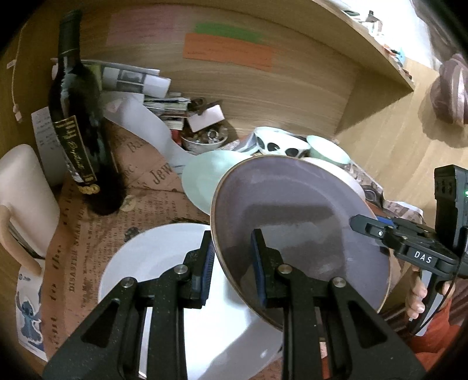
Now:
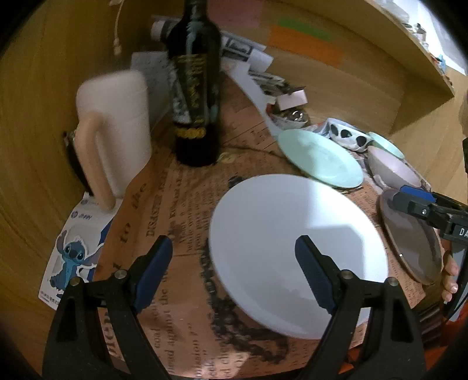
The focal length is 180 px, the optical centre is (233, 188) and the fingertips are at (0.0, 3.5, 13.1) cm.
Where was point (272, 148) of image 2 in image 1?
[174, 185]
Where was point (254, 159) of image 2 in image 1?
[154, 202]
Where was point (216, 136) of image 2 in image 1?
[116, 181]
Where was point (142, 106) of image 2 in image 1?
[38, 180]
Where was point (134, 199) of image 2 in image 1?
[54, 260]
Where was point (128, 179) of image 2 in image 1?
[46, 244]
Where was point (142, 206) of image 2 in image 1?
[63, 264]
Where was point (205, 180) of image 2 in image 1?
[107, 233]
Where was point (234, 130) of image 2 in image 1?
[133, 173]
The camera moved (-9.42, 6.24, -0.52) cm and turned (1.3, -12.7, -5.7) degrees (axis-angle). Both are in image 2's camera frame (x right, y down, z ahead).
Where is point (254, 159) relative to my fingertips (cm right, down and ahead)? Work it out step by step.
Same point in image 1: (154, 202)
Lens distortion: too large to triangulate
Depth by eye ≈ 27.6 cm
Right of the camera = (x - centre x) × depth / focal length = (254 - 233) × 27.6 / 180 = 3.2 cm
Down from the camera = (y - centre y) × depth / focal length = (159 - 188) × 27.6 / 180 = -4.4 cm
Offset = (right, down, depth) - fingertips = (3.2, -4.4, 27.6) - (0.0, 3.5, 13.1) = (3.2, -7.9, 14.5) cm
Is that point where the fingertips would close? no
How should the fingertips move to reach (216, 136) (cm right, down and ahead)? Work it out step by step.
Same point in image 1: (116, 181)
Lens distortion: too large to triangulate
Depth by eye ≈ 25.1 cm
Right of the camera ≈ -2.5 cm
Down from the camera ≈ -7.5 cm
Offset = (right, down, depth) - fingertips = (-2.5, -7.5, 25.1) - (0.0, 3.5, 13.1) = (-2.5, -11.0, 12.0) cm
Is that point where the fingertips would close? no
